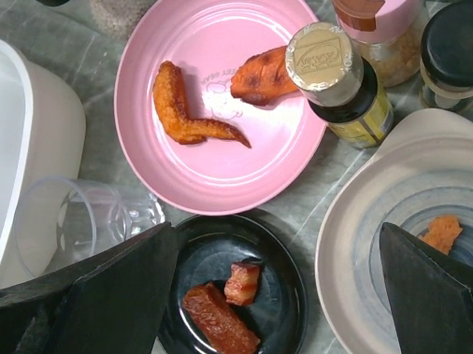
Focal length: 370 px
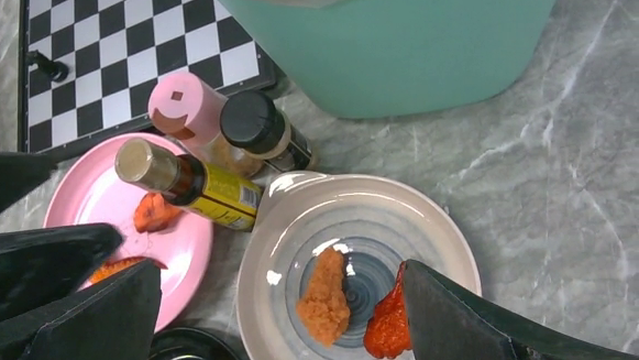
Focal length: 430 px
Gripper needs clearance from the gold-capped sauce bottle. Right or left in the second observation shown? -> right
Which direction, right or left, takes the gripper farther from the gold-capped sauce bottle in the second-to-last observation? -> left
